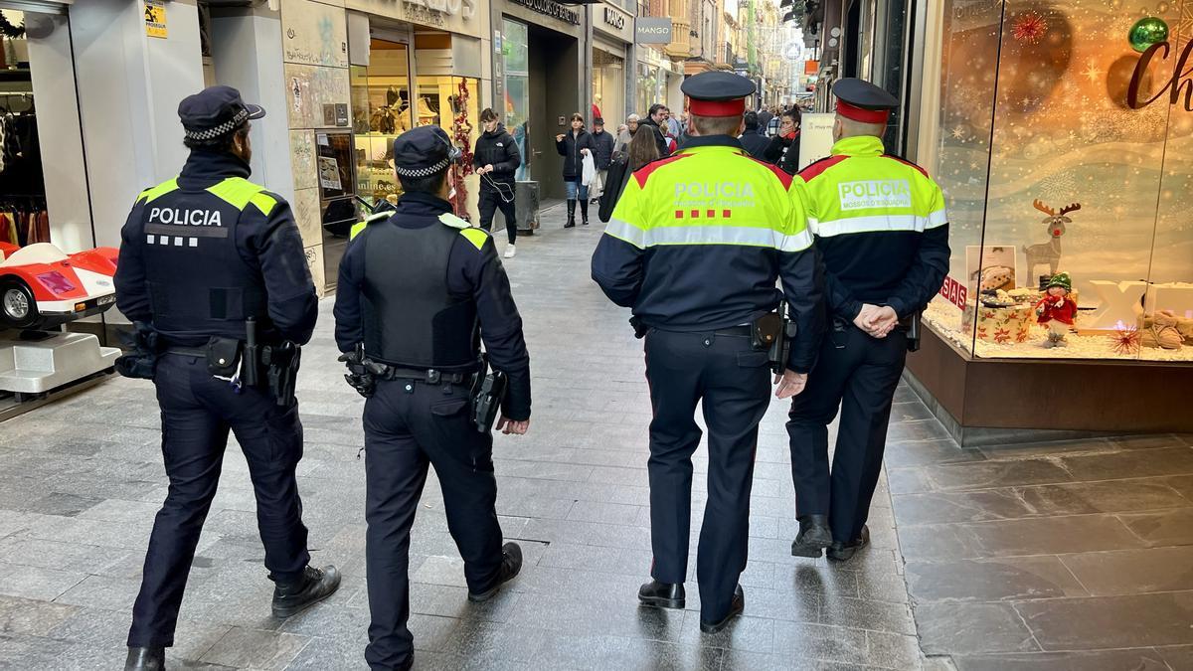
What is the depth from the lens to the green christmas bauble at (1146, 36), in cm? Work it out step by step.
Edges: (1128, 34), (1169, 34)
Real size across the line of sight ≈ 29.0 cm
Size in pixels = 1169 - 1128 = 41 px
Focal length ≈ 940 px
Depth = focal length * real size / size in pixels = 940 * 29.0 / 41 = 664.9 cm
